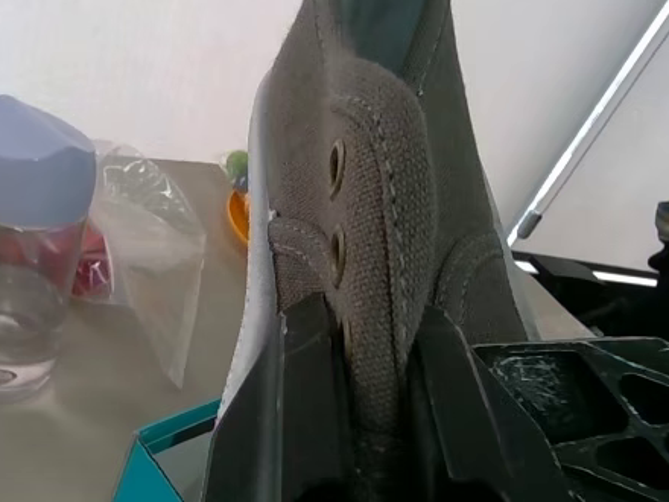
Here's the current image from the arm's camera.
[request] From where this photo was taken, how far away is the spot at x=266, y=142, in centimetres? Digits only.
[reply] 12.6
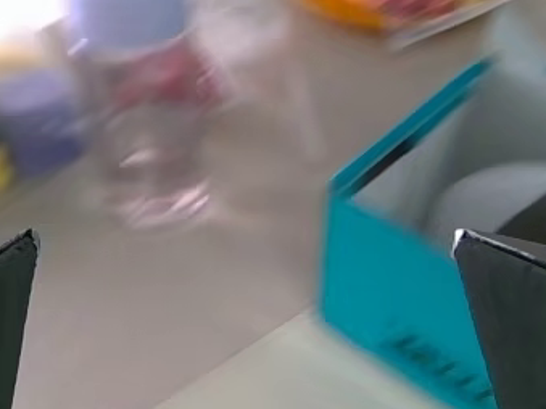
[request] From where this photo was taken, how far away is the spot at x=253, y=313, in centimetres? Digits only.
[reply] 31.1
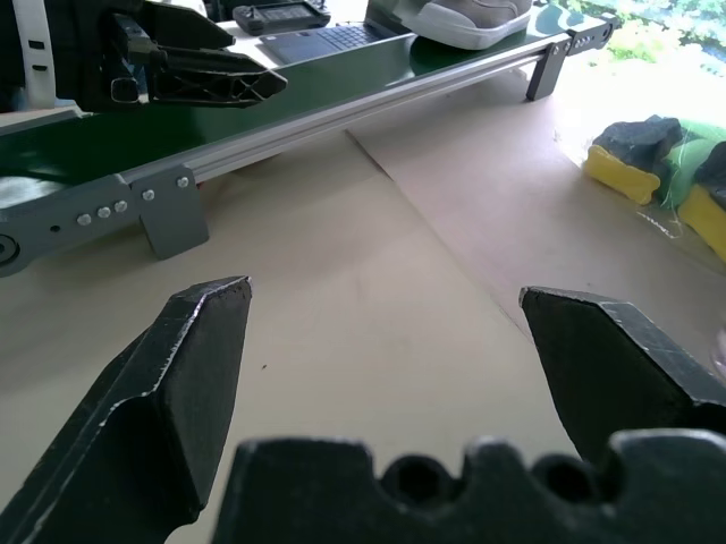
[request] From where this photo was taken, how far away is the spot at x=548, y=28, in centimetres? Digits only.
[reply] 49.7
